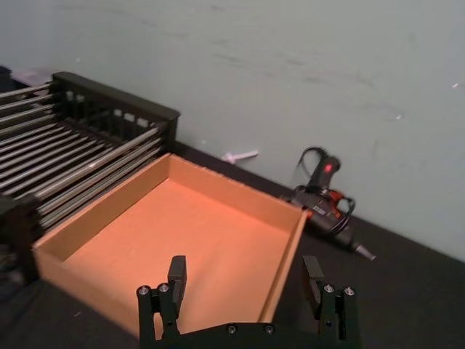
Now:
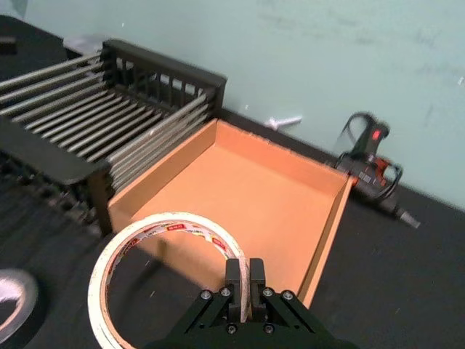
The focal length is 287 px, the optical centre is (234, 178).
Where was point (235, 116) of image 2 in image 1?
[192, 151]
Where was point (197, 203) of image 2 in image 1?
[144, 242]
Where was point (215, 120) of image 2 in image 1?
[168, 154]
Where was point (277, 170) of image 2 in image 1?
[232, 205]
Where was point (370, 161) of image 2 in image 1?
[324, 193]
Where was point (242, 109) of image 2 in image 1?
[199, 144]
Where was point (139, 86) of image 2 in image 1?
[90, 120]
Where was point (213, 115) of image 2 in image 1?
[166, 149]
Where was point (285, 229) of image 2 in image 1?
[239, 267]
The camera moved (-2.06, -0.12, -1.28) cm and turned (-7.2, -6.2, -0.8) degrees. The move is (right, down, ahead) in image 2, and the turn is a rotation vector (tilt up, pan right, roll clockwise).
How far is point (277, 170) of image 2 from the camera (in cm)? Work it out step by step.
Same point in image 1: (232, 205)
Lens distortion: small
Corrected for the turn = (232, 205) rotated by (7.2, 6.2, 0.8) degrees = (263, 169)
Shift in x = 263 − 277 = -14 px
Pixels from centre = 263 − 234 = 29 px
Depth = (focal length × move right − pixels from centre × move ahead) ÷ shift = (287 × (-2.06) − 29 × (-1.28)) ÷ (-14) = (-591.22 − (-37.12)) ÷ (-14) = -554.1 ÷ (-14) = 39.6 cm
